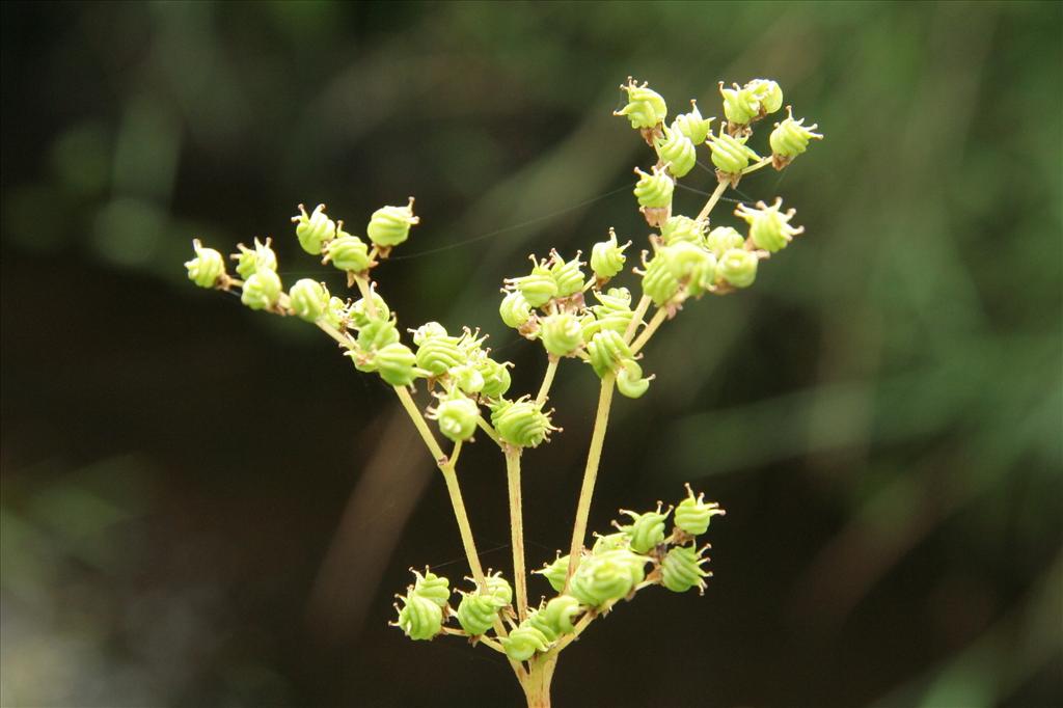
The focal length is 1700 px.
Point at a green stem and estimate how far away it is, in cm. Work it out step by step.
Location: (590, 477)
Edge pixels: (567, 591), (609, 374)
Size in the image = sqrt((609 - 567)^2 + (591 - 374)^2) = 221 px
Actual size: about 1.7 cm
Depth = focal length * actual size / size in the image = 1700 * 1.7 / 221 = 13.1 cm
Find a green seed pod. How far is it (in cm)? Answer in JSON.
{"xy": [521, 424], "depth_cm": 13.2}
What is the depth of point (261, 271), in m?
0.13
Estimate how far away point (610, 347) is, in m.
0.13
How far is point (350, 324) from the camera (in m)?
0.13
